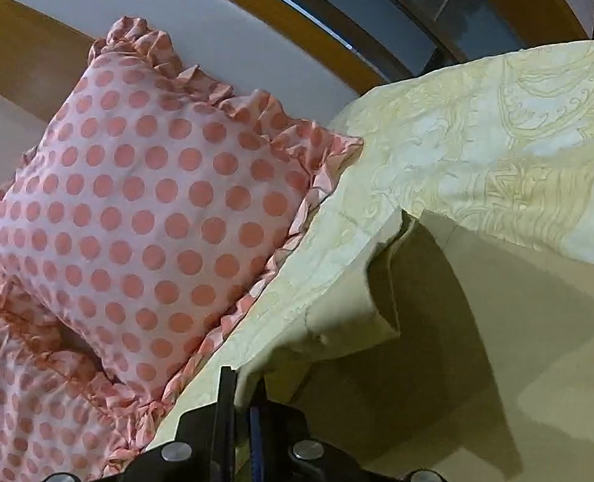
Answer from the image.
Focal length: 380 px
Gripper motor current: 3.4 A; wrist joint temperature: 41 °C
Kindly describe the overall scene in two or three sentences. The tilted view shows a bed with a pale yellow patterned covering and pink polka-dot pillows with ruffled edges. In the foreground, a black gripper appears to hold a raised fold of plain tan fabric, which casts a shadow. Wooden trim and a pale wall are visible in the background.
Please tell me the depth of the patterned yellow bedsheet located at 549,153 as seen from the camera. The camera is 16.7 cm from the patterned yellow bedsheet located at 549,153.
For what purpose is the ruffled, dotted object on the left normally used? Supporting the head while resting
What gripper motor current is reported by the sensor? 3.4 A
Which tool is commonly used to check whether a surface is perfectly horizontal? A spirit level
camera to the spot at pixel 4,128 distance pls The depth is 46.8 cm.
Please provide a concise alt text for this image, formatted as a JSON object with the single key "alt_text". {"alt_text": "A black gripper holding a fold of tan fabric on a bed with ruffled polka-dot pillows"}
